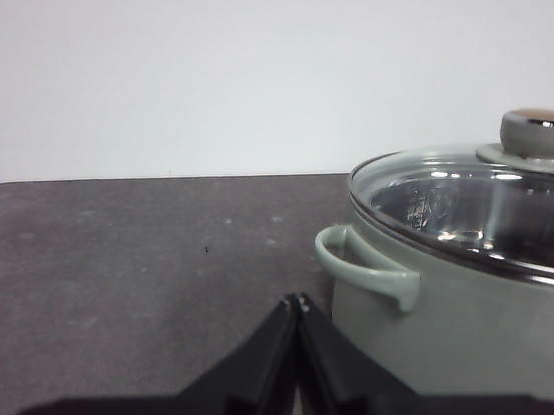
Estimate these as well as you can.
<question>Ranking point column 523, row 161 and point column 309, row 392 by distance from the camera, which comes out farther?</question>
<answer>point column 523, row 161</answer>
<question>Where along the depth axis is point column 472, row 75, counting from the camera? Give it in cm.</question>
<answer>approx. 78.5 cm</answer>
<question>Figure out the depth difference between point column 507, row 0 and the closer point column 285, row 394
Give it in cm.</question>
<answer>approx. 63.5 cm</answer>
<question>Please estimate how far point column 406, row 12 lies from point column 472, row 75. Give it in cm.</question>
<answer>approx. 16.2 cm</answer>
<question>Estimate the distance from the camera to point column 503, row 69. Give it in cm.</question>
<answer>approx. 78.5 cm</answer>
